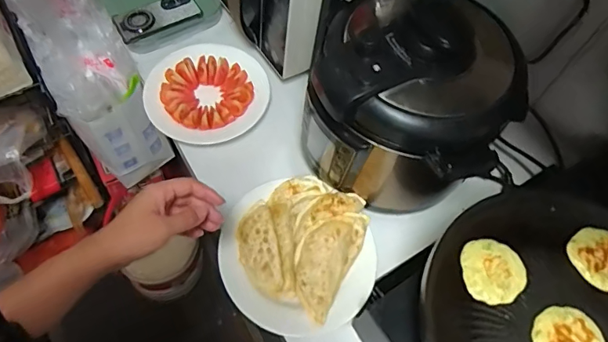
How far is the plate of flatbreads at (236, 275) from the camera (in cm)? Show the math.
Opposite edges: (217, 258), (377, 258)
Physical span ~ 22.9 cm
Span in pixels = 377 - 217 = 160 px
Focal length ~ 450 px
Distance = focal length * physical span / span in pixels = 450 * 22.9 / 160 = 64.4 cm
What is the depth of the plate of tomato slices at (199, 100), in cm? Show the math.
Opposite edges: (143, 94), (271, 94)
Physical span ~ 23.3 cm
Span in pixels = 271 - 143 = 128 px
Distance = focal length * physical span / span in pixels = 450 * 23.3 / 128 = 81.9 cm
